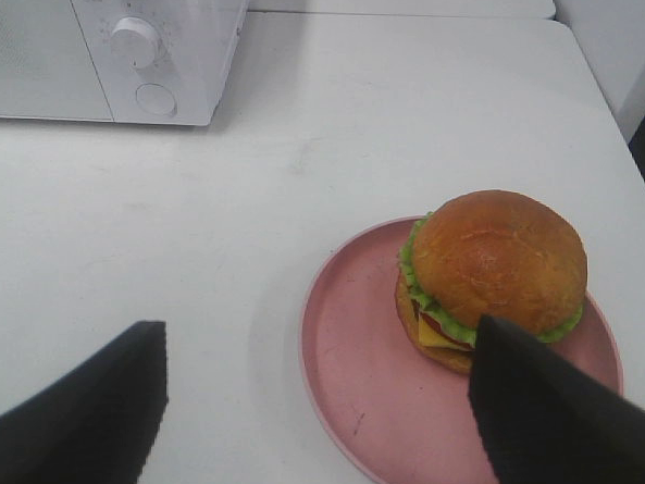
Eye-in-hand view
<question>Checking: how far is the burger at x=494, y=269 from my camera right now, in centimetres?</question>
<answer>31.3 centimetres</answer>
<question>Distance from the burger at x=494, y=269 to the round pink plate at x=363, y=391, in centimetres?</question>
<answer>12.2 centimetres</answer>
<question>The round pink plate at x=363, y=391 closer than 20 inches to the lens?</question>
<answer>Yes</answer>
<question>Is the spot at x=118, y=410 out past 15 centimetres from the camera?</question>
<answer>No</answer>
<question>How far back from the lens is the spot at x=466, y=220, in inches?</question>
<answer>13.1 inches</answer>
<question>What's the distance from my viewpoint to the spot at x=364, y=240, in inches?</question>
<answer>16.5 inches</answer>
